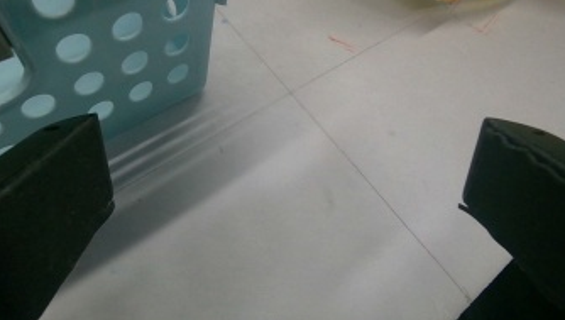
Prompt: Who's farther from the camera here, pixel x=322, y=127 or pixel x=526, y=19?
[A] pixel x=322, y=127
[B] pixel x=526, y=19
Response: [B] pixel x=526, y=19

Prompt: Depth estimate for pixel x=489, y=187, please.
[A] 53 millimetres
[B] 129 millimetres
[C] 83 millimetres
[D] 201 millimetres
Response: [C] 83 millimetres

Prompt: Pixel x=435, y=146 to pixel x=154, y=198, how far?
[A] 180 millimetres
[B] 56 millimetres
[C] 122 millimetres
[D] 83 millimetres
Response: [C] 122 millimetres

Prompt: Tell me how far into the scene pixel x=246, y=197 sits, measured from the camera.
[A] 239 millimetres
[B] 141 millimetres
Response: [B] 141 millimetres

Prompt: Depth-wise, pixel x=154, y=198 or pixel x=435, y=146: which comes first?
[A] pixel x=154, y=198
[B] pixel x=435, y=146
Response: [A] pixel x=154, y=198

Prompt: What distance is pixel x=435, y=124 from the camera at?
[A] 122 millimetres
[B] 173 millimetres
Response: [B] 173 millimetres

